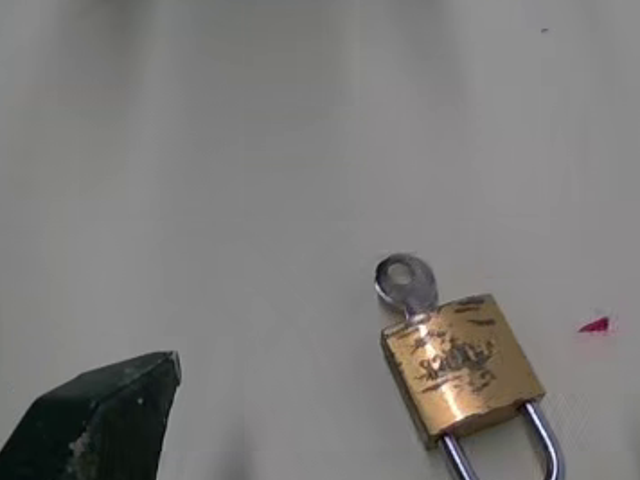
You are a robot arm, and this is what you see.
Let me know the depth of the spot at pixel (x=62, y=132). Answer in cm.
18.6
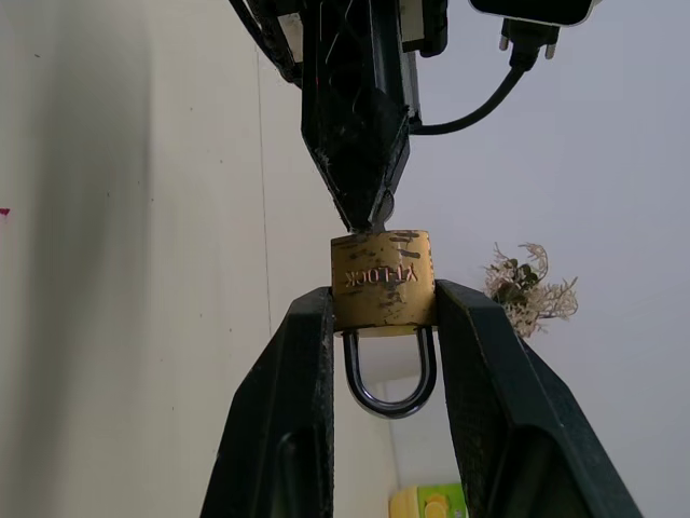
Let me know the depth of the padlock at pixel (x=383, y=277). Answer in cm.
9.7
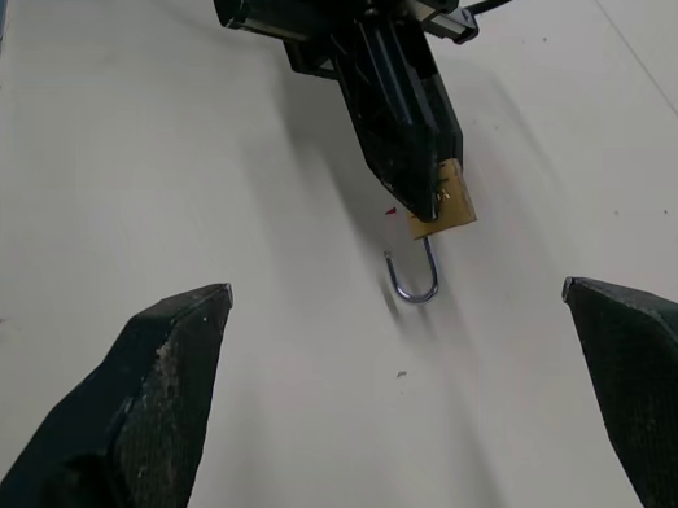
Let me know the depth of the spot at pixel (x=479, y=123). Answer in cm.
27.9
